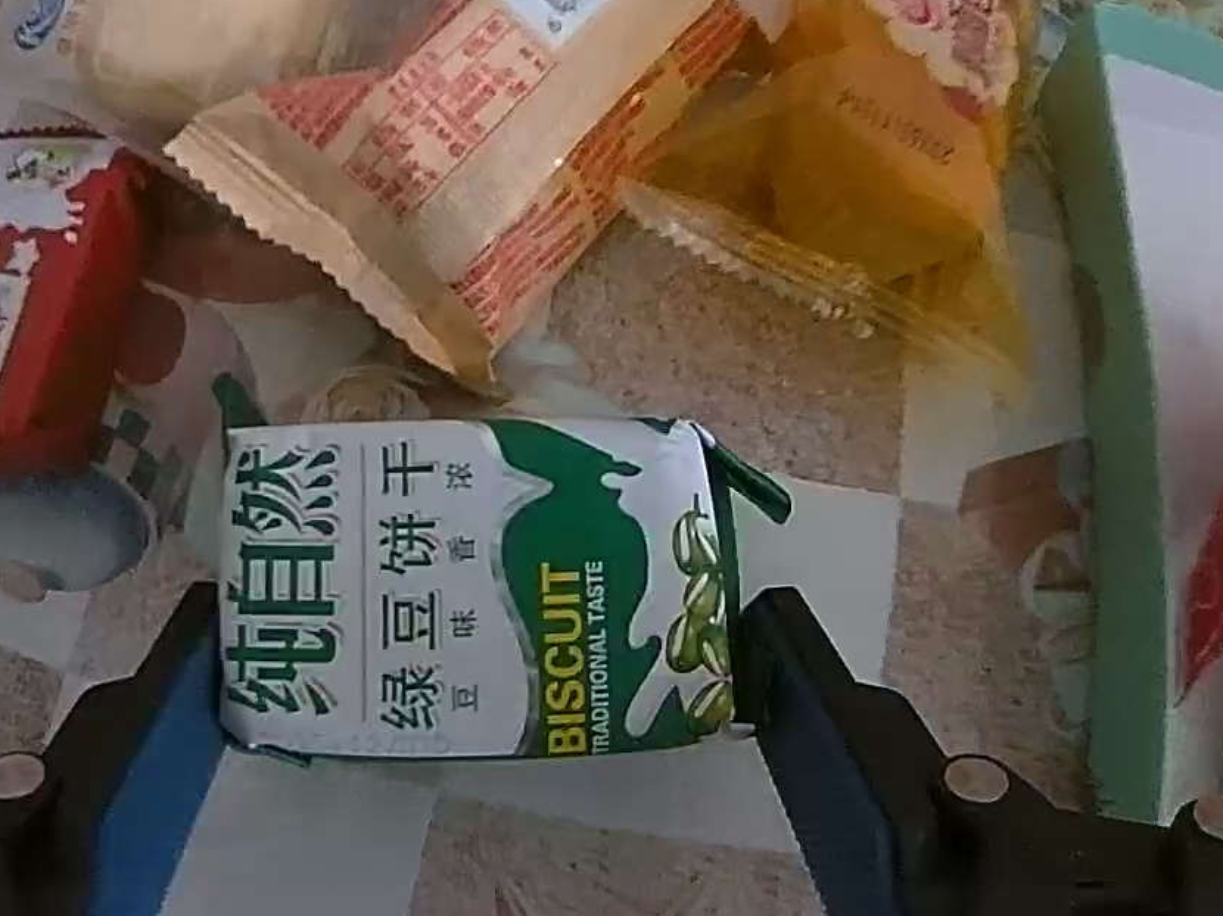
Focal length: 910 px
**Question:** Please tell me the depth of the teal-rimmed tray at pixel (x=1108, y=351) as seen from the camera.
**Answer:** About 13.5cm from the camera.

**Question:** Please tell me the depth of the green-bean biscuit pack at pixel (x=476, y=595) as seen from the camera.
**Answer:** About 9.9cm from the camera.

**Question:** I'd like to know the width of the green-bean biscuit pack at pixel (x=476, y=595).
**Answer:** Probably around 3.9cm.

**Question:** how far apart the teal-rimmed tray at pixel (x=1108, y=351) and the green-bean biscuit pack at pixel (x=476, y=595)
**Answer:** That's roughly 12.1cm.

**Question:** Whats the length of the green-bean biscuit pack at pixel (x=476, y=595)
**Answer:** 6.1cm, roughly.

